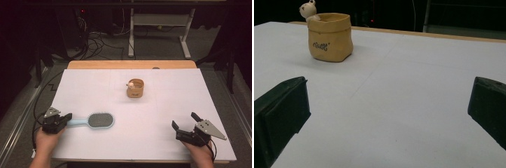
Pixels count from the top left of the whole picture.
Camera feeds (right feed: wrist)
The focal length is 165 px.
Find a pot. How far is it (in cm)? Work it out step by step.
Location: (329, 36)
Edge pixels: (308, 39), (351, 36)
Span in the image = √((351 − 308)² + (39 − 36)²) = 43 px
Actual span ≈ 7.7 cm
Distance from the camera = focal length × actual span / span in the image = 165 × 7.7 / 43 = 29.5 cm
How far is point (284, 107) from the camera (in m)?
0.07
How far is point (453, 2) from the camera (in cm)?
149.7
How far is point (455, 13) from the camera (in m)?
1.53
